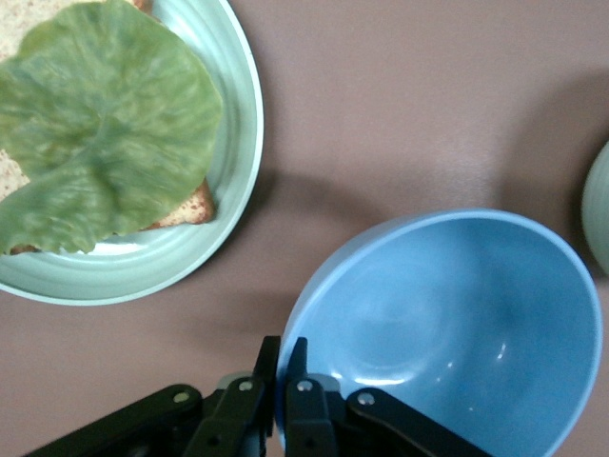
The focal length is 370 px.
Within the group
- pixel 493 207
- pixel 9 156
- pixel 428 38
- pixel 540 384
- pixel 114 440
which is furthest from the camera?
pixel 493 207

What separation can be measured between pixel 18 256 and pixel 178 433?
0.17m

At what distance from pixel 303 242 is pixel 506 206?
0.13 m

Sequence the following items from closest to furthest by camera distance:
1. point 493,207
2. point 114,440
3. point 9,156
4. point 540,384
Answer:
point 114,440, point 540,384, point 9,156, point 493,207

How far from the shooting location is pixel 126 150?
0.18 m

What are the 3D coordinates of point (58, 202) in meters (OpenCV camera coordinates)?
(-0.119, -0.014, 0.174)

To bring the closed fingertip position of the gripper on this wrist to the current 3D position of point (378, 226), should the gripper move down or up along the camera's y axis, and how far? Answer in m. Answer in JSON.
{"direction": "up", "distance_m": 0.065}

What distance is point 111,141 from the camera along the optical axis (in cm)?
17.9

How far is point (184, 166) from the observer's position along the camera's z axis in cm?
17.9

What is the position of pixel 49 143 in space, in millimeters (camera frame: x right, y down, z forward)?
(-128, -44, 181)

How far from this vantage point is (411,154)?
0.724ft

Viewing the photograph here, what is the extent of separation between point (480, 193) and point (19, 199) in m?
0.25

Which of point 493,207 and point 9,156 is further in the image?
point 493,207

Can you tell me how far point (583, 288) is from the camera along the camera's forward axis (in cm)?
13.4

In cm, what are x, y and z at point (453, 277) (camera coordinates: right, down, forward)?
(6.9, 2.1, 17.3)

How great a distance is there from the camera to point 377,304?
0.587ft

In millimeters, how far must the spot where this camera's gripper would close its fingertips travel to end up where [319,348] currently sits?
19

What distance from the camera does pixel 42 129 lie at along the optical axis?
17.9cm

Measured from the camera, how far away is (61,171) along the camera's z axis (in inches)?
6.77

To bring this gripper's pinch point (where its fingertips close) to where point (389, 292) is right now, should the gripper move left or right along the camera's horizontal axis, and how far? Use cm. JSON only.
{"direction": "right", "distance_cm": 5.0}

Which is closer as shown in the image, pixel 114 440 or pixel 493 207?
pixel 114 440

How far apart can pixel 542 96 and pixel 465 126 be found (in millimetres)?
48

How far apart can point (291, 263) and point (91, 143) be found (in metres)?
0.13

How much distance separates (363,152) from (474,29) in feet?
0.30

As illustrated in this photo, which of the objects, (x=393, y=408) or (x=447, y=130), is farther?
(x=447, y=130)

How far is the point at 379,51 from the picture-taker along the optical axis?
0.681 feet

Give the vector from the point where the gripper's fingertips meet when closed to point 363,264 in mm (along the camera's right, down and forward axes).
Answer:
(35, -48, 2)
